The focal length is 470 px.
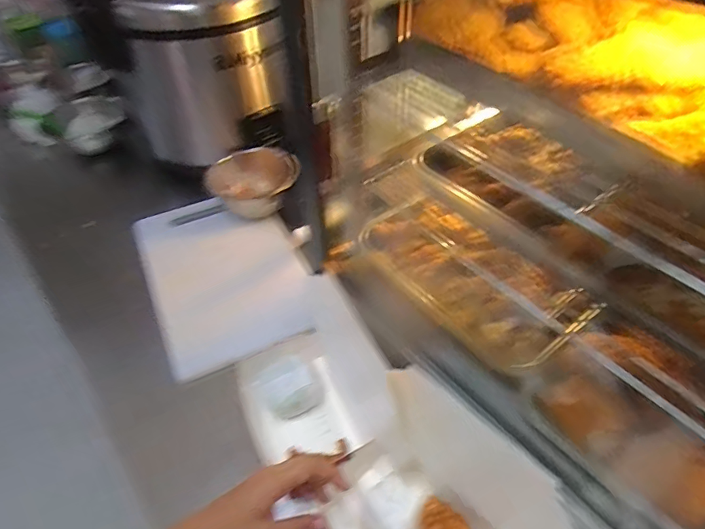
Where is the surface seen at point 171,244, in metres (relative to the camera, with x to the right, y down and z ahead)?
(-0.389, -0.043, 1.005)

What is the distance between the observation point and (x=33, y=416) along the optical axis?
5.939ft

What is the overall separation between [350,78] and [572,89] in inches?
8.92

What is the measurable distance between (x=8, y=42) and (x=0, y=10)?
1.045ft

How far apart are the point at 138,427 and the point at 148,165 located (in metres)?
1.101

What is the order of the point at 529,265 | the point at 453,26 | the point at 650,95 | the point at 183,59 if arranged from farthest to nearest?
the point at 183,59, the point at 529,265, the point at 453,26, the point at 650,95

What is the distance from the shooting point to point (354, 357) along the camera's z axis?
2.285 feet

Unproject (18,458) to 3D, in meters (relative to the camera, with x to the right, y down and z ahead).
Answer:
(-1.298, 0.753, 1.811)

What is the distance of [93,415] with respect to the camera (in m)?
1.740

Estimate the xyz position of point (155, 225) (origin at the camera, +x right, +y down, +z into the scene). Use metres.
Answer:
(-0.407, -0.080, 0.964)

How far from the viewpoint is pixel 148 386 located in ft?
5.608

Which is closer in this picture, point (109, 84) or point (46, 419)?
point (109, 84)

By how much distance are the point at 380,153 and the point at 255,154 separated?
1.470ft

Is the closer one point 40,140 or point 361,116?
point 361,116

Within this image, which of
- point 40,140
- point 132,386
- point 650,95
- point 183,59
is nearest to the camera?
point 650,95

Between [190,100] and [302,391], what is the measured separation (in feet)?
2.695

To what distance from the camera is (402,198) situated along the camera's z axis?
2.122ft

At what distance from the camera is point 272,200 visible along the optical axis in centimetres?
90.2

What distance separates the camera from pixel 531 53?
42.2 cm

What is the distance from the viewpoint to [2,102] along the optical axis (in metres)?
1.241

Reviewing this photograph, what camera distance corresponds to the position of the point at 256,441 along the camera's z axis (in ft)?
2.096

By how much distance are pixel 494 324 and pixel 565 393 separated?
0.102 m

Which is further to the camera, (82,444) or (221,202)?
(82,444)
